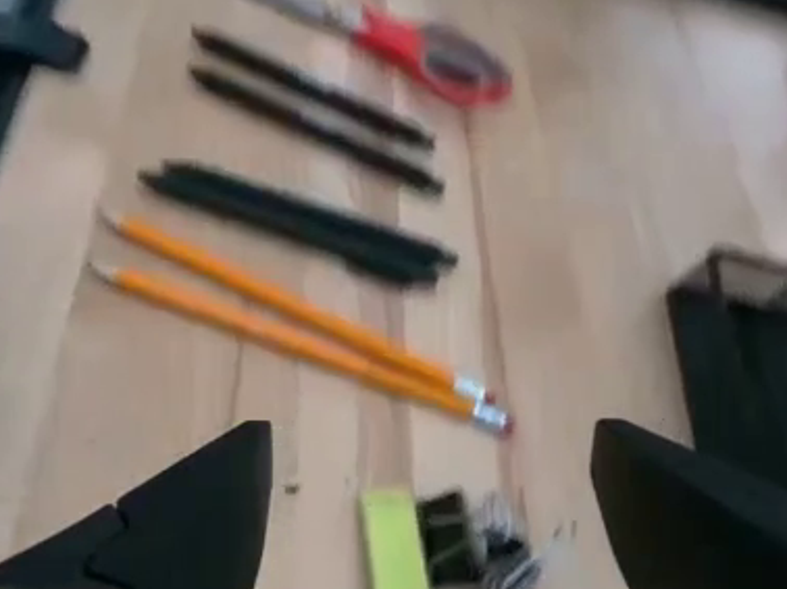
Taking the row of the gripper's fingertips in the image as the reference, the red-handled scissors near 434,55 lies above it.
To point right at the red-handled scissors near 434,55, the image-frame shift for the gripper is up.
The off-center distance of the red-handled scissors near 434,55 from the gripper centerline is 3.0 centimeters right.
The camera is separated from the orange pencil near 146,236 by 29.4 centimeters.
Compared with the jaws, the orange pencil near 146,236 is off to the left.
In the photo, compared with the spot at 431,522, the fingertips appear higher.
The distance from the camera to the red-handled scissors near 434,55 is 40.0 centimeters.
